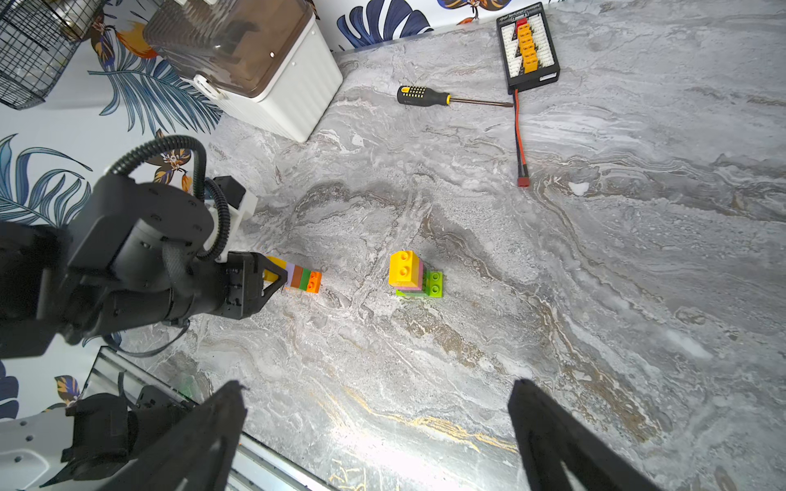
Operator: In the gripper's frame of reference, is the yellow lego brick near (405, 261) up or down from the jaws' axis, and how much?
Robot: Shift 6.4 centimeters down.
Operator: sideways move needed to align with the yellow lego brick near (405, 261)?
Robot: I'd say 2.4 centimeters right.
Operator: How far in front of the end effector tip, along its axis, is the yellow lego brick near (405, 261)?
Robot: About 19.5 centimeters.
